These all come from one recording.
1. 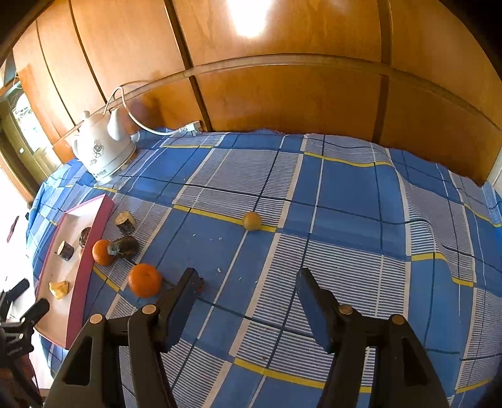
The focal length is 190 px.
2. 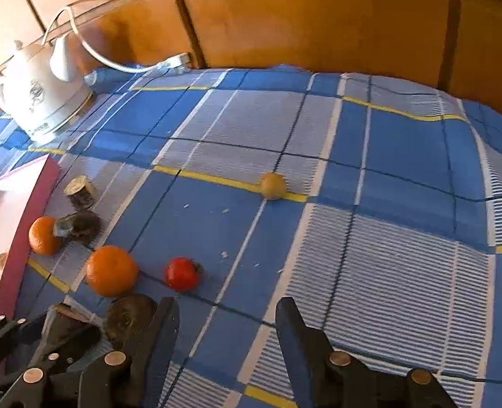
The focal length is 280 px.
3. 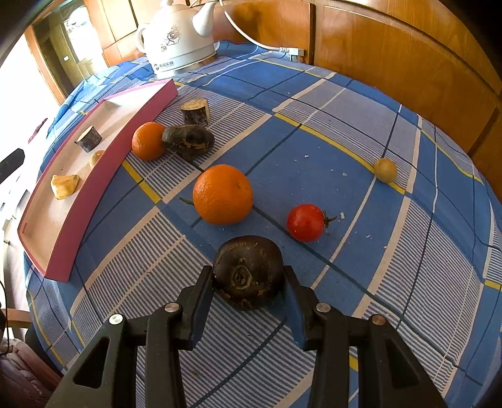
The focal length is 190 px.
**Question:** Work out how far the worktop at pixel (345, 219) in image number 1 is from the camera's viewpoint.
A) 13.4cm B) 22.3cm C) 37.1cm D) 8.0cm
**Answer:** B) 22.3cm

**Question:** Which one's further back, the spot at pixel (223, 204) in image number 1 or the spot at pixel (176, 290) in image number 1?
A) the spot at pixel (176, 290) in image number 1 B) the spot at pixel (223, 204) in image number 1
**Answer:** B) the spot at pixel (223, 204) in image number 1

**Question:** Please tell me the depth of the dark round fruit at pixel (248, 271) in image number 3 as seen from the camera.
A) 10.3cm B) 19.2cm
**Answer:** A) 10.3cm

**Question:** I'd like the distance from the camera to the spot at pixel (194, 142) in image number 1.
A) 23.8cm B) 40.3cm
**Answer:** B) 40.3cm

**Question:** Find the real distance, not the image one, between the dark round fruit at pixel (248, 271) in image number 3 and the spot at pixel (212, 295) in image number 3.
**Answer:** 2.8cm

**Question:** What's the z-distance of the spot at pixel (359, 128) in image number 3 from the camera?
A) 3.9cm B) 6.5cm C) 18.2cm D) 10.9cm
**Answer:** C) 18.2cm

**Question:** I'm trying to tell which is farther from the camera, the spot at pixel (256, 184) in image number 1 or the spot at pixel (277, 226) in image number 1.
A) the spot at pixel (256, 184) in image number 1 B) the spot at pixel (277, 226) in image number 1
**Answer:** A) the spot at pixel (256, 184) in image number 1

